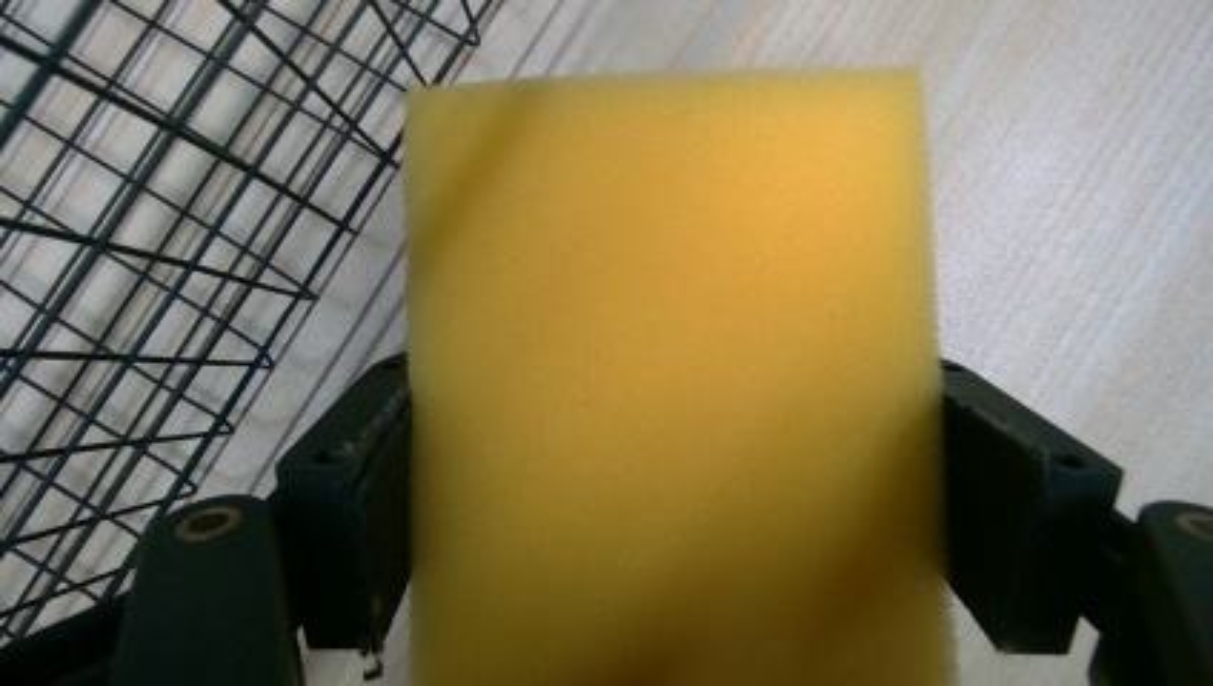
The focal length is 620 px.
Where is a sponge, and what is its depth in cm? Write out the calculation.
Pixel: (665, 387)
Opposite edges: (412, 391), (936, 376)
Apparent span = sqrt((936 - 412)^2 + (391 - 376)^2) = 524 px
Physical span: about 6.2 cm
Distance = focal length * physical span / apparent span = 620 * 6.2 / 524 = 7.3 cm
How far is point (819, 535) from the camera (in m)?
0.070
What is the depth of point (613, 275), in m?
0.071
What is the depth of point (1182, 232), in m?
0.108
